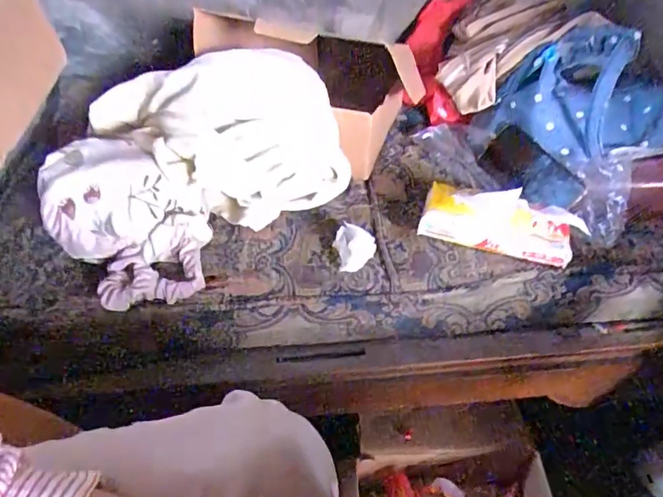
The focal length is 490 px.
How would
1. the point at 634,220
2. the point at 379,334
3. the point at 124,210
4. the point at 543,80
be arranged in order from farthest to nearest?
the point at 543,80
the point at 634,220
the point at 379,334
the point at 124,210

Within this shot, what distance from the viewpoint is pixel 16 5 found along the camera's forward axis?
57.5 cm

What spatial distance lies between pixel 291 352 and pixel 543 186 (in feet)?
1.345

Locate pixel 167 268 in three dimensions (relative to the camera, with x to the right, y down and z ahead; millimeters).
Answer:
(-185, 23, 566)

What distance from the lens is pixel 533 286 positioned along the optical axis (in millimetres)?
563

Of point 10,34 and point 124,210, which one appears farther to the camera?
point 10,34

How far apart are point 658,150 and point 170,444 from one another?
716 millimetres

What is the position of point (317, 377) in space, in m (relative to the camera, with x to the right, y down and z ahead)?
(-0.015, 0.143, 0.546)

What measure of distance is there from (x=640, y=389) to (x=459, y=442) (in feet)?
0.757

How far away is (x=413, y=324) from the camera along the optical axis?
556mm

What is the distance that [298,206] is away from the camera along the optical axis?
1.974 ft

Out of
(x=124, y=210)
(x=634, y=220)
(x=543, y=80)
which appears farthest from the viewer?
(x=543, y=80)

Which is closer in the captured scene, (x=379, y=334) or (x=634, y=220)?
(x=379, y=334)

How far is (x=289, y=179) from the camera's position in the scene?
1.873 ft

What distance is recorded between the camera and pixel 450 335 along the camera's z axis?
0.564 metres

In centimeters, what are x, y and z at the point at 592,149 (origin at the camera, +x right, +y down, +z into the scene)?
(36.8, -14.1, 68.3)

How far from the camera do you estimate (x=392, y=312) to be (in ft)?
1.795

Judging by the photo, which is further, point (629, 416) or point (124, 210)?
point (629, 416)

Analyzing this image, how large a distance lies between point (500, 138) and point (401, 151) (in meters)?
0.158

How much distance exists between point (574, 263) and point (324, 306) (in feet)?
0.975

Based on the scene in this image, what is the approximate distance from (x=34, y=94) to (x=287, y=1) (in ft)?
1.546

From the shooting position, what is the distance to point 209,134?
1.844 ft

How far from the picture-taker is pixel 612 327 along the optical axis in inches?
22.67
